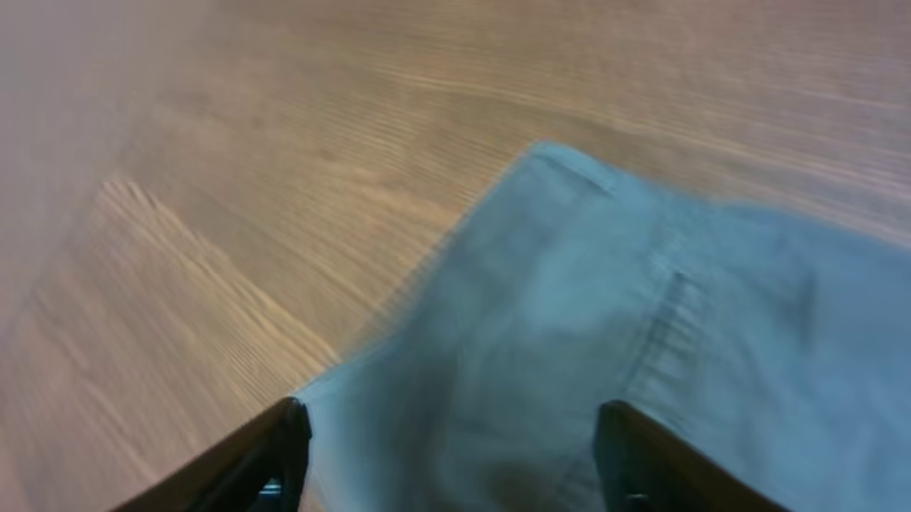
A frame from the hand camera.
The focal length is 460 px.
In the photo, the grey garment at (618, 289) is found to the right of the gripper.
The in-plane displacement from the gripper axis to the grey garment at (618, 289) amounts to 8.6 cm to the right and 4.5 cm down.
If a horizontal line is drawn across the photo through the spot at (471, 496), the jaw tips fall above it.
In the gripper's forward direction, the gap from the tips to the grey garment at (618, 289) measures 13.8 cm.
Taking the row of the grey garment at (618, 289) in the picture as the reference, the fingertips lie below it.
